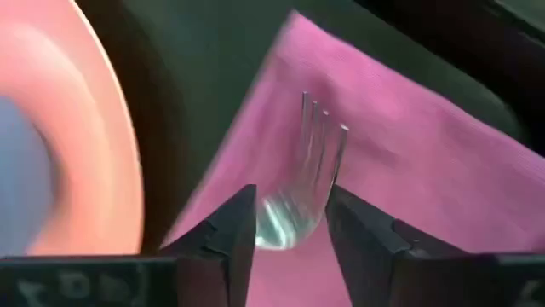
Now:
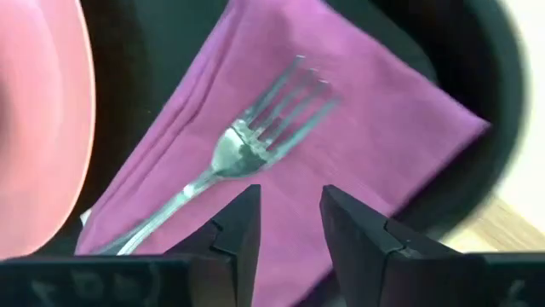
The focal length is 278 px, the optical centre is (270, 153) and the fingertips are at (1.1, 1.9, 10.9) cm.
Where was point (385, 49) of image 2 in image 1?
[448, 103]
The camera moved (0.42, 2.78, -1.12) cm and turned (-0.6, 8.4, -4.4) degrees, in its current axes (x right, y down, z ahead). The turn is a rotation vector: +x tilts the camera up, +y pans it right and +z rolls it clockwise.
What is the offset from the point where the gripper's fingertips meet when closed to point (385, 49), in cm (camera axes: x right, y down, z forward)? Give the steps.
In image 1: (448, 103)
Lens distortion: small
Corrected for the turn = (448, 103) rotated by (0.6, -8.4, 4.4) degrees = (398, 115)
Shift in y = 115 - 49 = 66 px
Pixels from centre = 115 - 153 = -38 px
Depth = (focal length * move down - pixels from centre * move ahead) / shift = (278 * 2.78 - (-38) * (-1.12)) / 66 = (772.84 - 42.56) / 66 = 730.28 / 66 = 11.1 cm
Right of the camera = (x - centre x) * depth / focal length = (385 - 270) * 11.1 / 278 = 4.6 cm
Down from the camera = (y - centre y) * depth / focal length = (49 - 153) * 11.1 / 278 = -4.2 cm
From the fingertips = (right, down, depth) - fingertips = (4.6, -4.2, 11.1) - (1.1, 1.9, 10.9) = (3.5, -6.1, 0.2) cm
Is that point where the fingertips would close? no
